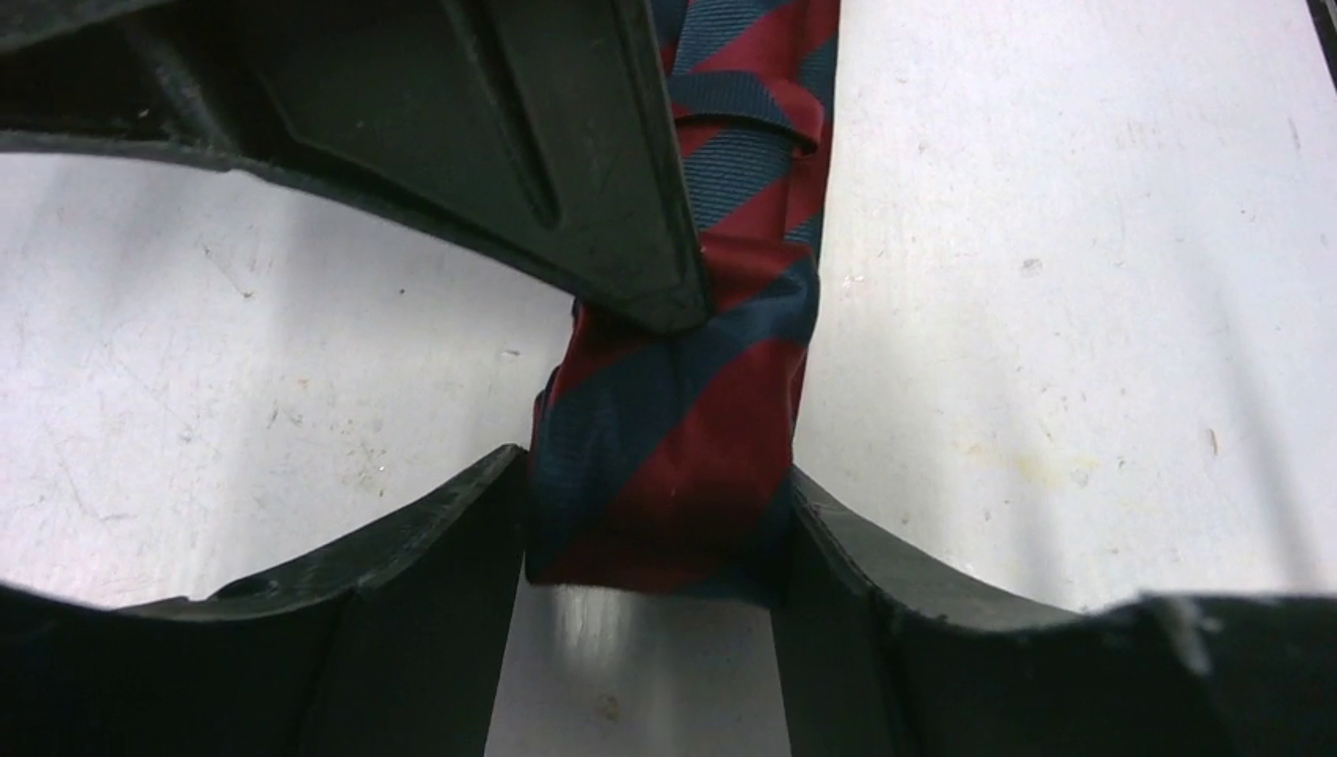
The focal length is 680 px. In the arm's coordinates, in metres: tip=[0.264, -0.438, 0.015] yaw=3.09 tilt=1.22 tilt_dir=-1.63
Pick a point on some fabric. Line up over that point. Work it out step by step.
Fabric: pixel (666, 410)
Going straight down, the gripper lands at: (641, 464)
Error right in the picture ~ 0.005 m
Error up in the picture ~ -0.002 m
Picture right, in the arm's axes = (cos(yaw), sin(yaw)) = (cos(3.09), sin(3.09)) = (-0.999, 0.052)
Picture up, in the arm's axes = (-sin(yaw), cos(yaw)) = (-0.052, -0.999)
Move = error right * picture right + error up * picture up = 0.005 * (-0.999, 0.052) + (-0.002) * (-0.052, -0.999) = (-0.005, 0.002) m
Target = tip + move = (0.264, -0.438) + (-0.005, 0.002) = (0.259, -0.436) m
Distance to move = sqrt((-0.005)**2 + 0.002**2) = 0.005 m
Lined up to begin with (within 0.02 m)? 0.005 < 0.02, so yes
